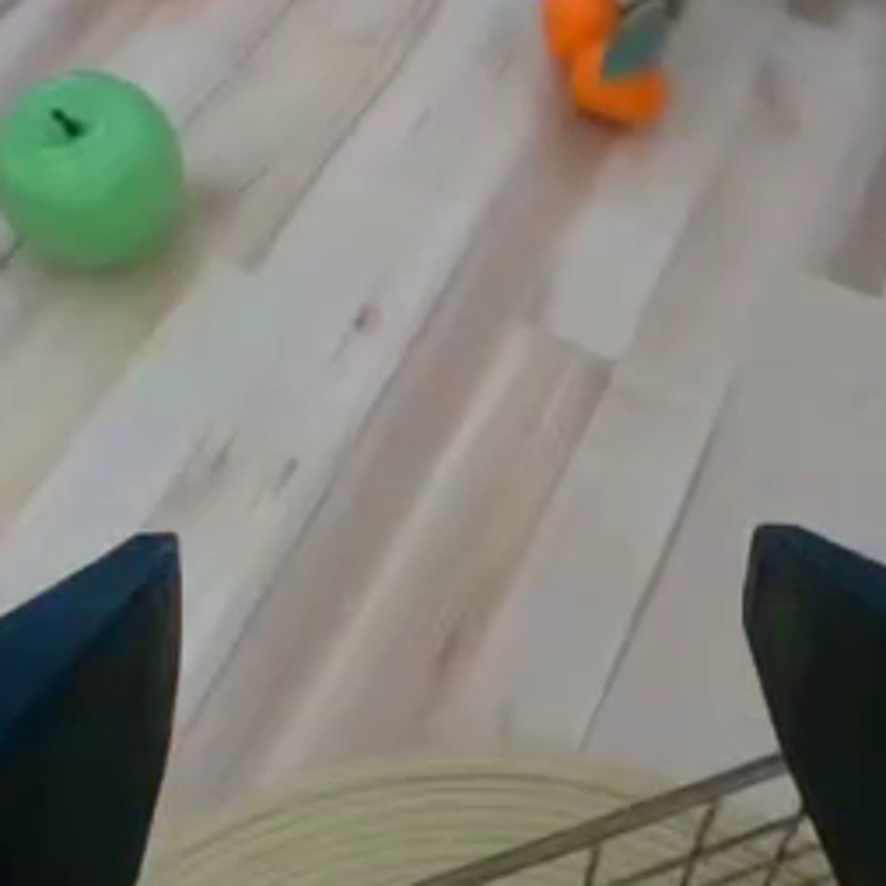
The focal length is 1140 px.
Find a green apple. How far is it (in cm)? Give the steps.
Position in the image: (82, 152)
Endpoints: (55, 78), (117, 264)
Span in pixels = sqrt((117 - 55)^2 + (264 - 78)^2) = 196 px
True span ≈ 7.9 cm
Distance from the camera = focal length * true span / span in pixels = 1140 * 7.9 / 196 = 45.9 cm
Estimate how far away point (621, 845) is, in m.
0.360
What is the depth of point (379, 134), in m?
0.532
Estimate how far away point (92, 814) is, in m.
0.080
